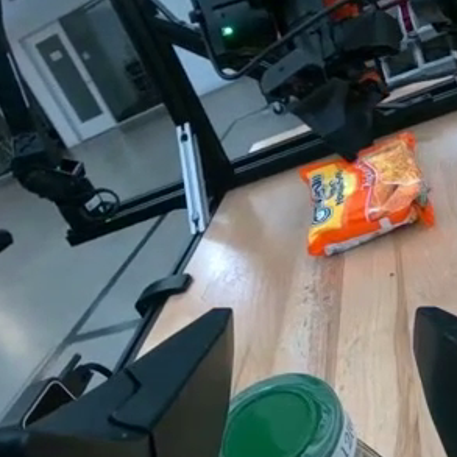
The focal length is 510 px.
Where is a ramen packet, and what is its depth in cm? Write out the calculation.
Pixel: (370, 191)
Edges: (313, 209), (421, 177)
Apparent span = sqrt((421 - 313)**2 + (209 - 177)**2) = 113 px
Actual span ~ 9.4 cm
Depth = focal length * actual span / apparent span = 510 * 9.4 / 113 = 42.4 cm
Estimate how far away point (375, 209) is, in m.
0.409
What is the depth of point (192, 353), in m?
0.081
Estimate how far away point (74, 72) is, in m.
4.898
